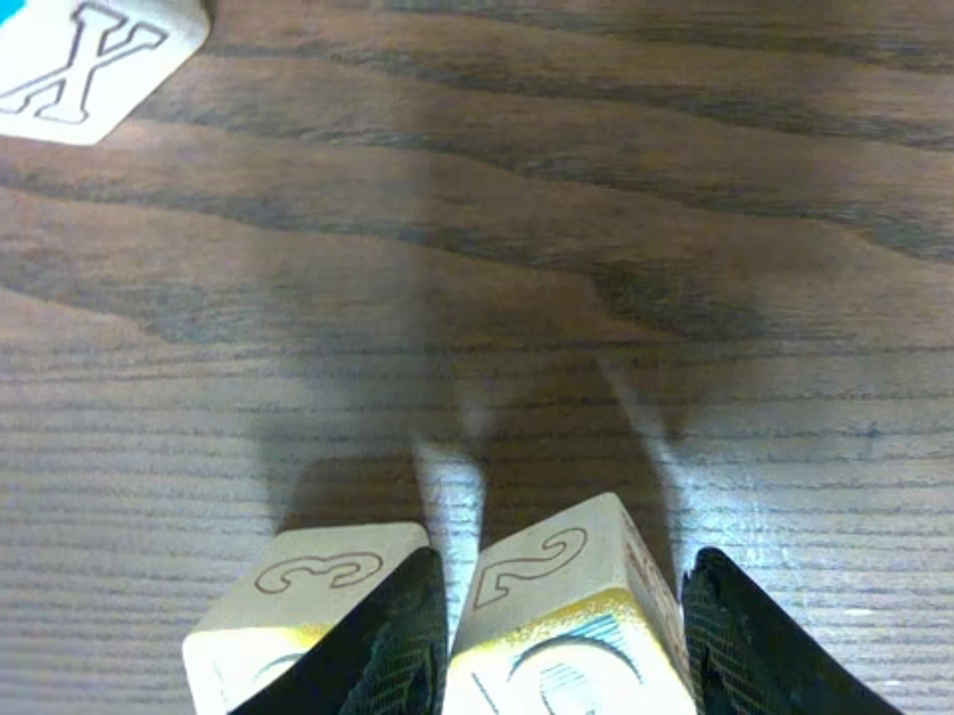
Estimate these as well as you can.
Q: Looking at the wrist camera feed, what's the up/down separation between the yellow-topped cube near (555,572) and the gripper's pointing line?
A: Around 0.1 centimeters up, I think.
